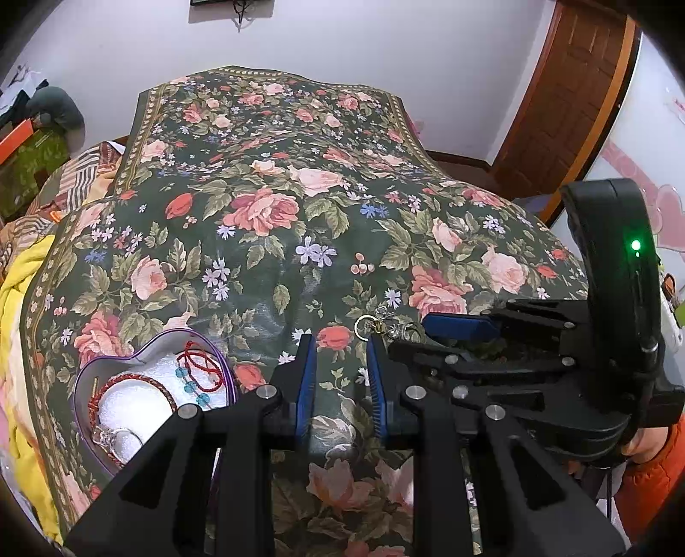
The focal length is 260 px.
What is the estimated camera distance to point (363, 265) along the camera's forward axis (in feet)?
0.655

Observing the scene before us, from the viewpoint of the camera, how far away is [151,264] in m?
0.166

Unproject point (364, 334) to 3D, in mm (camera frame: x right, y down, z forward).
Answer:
(14, 41, 183)

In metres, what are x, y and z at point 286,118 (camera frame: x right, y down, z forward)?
(-0.128, -0.349, 0.500)

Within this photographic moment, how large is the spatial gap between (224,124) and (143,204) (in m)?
0.375

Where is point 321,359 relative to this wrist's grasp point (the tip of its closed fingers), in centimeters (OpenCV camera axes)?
(-1.4, 1.9, 3.4)

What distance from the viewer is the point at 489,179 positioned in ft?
6.326

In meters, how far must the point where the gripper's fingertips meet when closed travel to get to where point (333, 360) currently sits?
0.041

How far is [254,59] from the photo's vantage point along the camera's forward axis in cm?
94.5

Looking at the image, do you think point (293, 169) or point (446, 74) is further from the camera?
point (446, 74)

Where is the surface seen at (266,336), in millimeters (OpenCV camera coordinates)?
(-51, 40, 165)

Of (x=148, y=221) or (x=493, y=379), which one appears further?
(x=148, y=221)

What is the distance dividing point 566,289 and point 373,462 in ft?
0.709

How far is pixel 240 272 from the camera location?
0.177m

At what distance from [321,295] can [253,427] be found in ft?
0.418

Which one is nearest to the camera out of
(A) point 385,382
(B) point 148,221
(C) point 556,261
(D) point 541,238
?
(A) point 385,382

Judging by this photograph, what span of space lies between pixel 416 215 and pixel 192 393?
225 mm

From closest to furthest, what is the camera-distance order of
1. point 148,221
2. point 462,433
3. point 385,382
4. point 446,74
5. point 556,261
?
1. point 462,433
2. point 385,382
3. point 148,221
4. point 556,261
5. point 446,74

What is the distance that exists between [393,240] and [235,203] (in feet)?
0.445

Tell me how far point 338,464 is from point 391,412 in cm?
8.4

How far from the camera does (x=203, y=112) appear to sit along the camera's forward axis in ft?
1.431

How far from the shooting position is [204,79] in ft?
1.483

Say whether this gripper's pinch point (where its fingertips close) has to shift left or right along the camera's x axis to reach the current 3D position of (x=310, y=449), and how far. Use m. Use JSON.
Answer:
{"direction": "left", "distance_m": 0.019}

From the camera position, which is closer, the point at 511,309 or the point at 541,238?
the point at 511,309

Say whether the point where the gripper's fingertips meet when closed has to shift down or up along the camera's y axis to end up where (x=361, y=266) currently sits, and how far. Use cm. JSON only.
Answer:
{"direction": "up", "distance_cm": 4.2}

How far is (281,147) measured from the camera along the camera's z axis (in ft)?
1.108

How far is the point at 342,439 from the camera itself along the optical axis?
0.430 feet
